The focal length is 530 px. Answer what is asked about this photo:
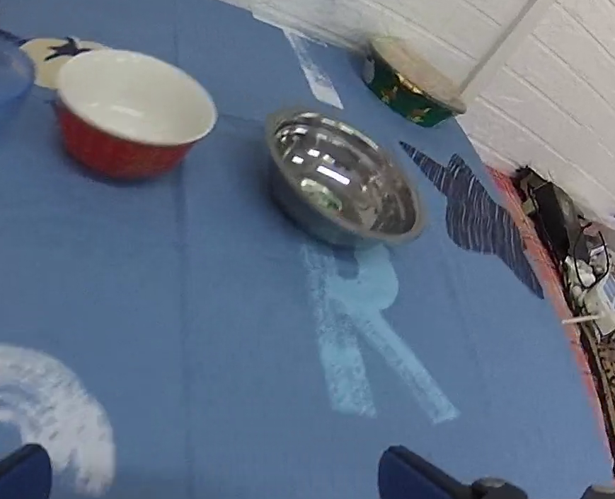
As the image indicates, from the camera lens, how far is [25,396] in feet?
0.72

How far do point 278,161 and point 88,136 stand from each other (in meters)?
0.13

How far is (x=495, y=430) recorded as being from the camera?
38.6cm

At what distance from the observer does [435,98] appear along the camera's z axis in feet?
2.18

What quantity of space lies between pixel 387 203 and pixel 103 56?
0.834 feet

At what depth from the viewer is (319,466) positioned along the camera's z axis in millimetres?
281

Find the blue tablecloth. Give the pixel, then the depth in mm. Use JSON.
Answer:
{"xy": [136, 290], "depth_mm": 294}

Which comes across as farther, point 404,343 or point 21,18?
point 21,18

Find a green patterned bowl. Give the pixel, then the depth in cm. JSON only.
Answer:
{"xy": [412, 82], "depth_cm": 66.0}

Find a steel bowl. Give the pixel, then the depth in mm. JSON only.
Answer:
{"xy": [341, 177], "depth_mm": 452}

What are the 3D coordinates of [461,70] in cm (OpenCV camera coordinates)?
(26.2, -30.2, 82.5)

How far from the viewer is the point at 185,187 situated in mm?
373

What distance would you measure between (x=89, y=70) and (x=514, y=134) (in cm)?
82.5

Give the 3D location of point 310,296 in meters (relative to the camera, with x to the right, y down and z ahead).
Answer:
(0.002, 0.032, 0.366)

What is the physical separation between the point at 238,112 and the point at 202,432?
315 millimetres

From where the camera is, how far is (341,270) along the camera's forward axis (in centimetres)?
40.4

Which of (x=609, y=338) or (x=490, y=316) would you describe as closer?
(x=490, y=316)

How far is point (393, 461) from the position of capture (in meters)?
0.13

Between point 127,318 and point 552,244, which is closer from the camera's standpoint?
point 127,318

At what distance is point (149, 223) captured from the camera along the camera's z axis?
0.33 metres
